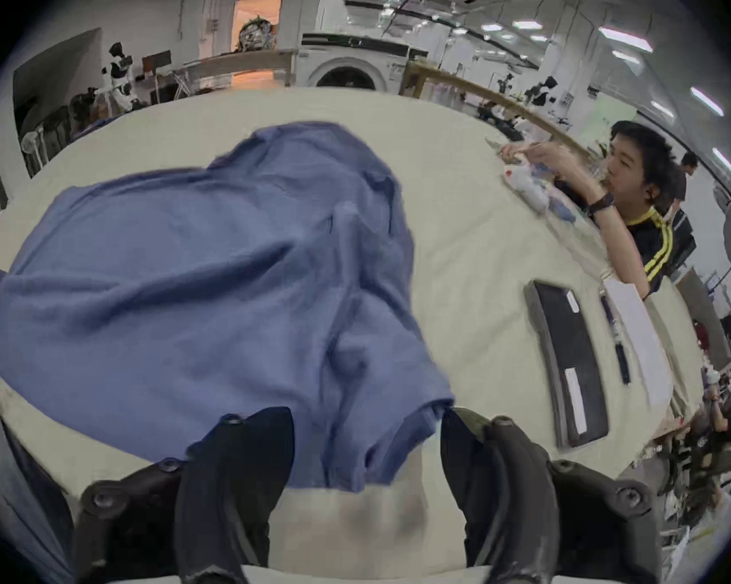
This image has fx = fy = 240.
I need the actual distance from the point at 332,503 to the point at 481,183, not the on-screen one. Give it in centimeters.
42.7 centimeters
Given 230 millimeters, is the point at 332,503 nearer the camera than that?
Yes
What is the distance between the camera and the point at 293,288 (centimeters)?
15.7 centimeters
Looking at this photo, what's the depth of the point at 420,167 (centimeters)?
32.2 centimeters
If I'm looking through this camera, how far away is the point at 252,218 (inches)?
7.0 inches
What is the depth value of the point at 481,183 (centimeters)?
34.0 centimeters
